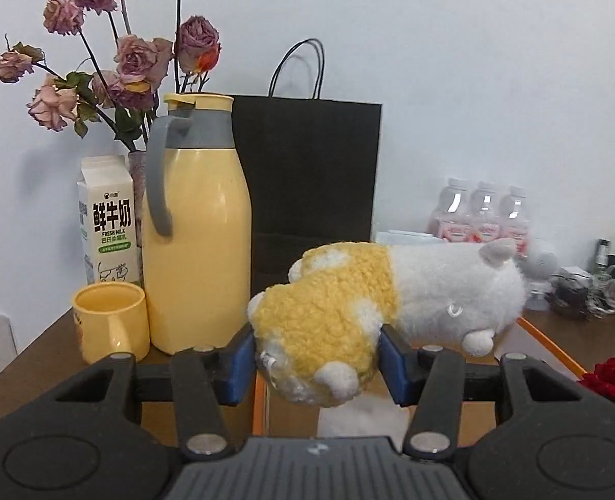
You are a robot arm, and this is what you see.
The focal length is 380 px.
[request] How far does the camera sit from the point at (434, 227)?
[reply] 65.4 centimeters
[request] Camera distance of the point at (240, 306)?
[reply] 47.1 centimeters
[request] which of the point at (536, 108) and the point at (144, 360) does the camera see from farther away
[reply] the point at (536, 108)
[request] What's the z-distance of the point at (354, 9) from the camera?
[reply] 56.9 centimeters
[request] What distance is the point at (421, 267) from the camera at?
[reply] 15.3 centimeters
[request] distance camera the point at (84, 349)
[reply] 39.5 centimeters
